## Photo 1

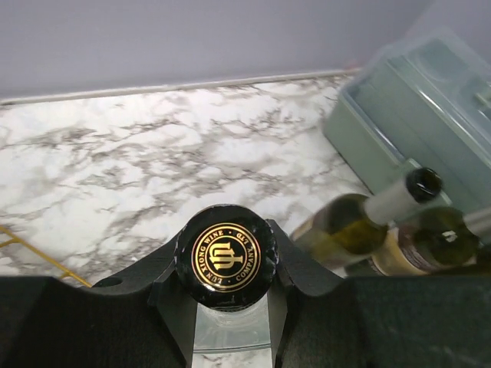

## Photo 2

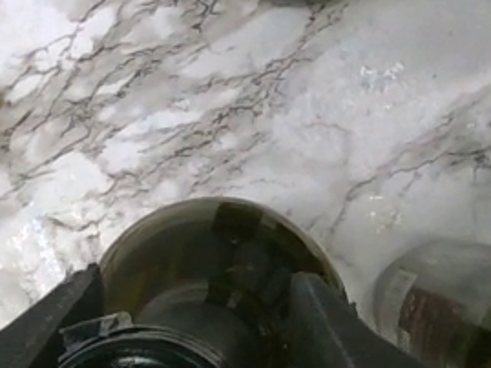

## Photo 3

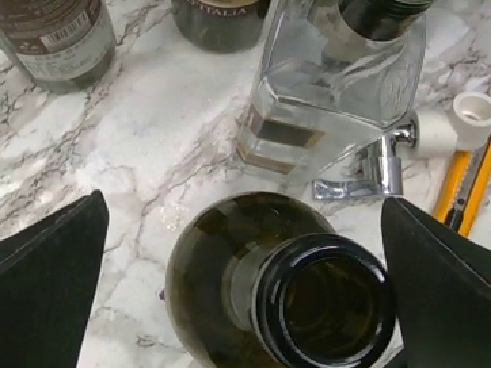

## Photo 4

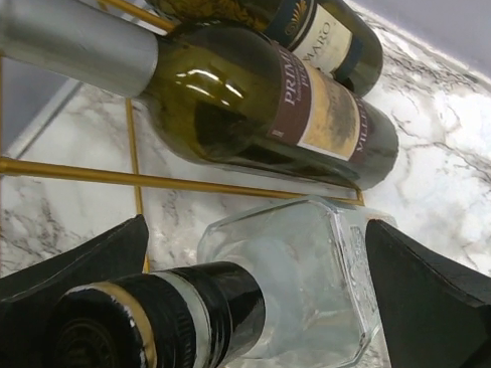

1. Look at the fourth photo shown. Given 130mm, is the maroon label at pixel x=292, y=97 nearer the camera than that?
no
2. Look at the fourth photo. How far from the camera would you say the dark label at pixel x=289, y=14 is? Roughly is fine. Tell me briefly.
It's roughly 227mm from the lens.
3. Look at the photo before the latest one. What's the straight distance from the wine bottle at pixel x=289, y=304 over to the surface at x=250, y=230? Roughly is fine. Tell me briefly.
86mm
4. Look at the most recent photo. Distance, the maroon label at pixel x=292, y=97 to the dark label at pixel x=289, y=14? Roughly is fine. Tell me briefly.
Just about 68mm.
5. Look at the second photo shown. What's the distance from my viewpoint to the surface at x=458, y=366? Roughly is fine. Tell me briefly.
Maybe 200mm.
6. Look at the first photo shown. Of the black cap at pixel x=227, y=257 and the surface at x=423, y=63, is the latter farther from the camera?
yes
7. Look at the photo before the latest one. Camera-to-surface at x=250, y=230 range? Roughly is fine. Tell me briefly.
Somewhere near 192mm.
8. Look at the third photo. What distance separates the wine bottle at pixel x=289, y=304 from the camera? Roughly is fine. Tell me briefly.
Roughly 107mm from the viewpoint.
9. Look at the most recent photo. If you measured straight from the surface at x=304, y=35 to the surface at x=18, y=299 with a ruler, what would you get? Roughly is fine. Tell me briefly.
Estimated: 216mm.
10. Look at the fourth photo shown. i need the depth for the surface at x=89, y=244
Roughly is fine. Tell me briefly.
About 119mm from the camera.
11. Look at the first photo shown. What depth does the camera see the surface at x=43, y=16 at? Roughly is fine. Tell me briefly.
The camera is 412mm from the surface at x=43, y=16.
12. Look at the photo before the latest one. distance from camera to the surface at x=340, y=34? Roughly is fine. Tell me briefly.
189mm.
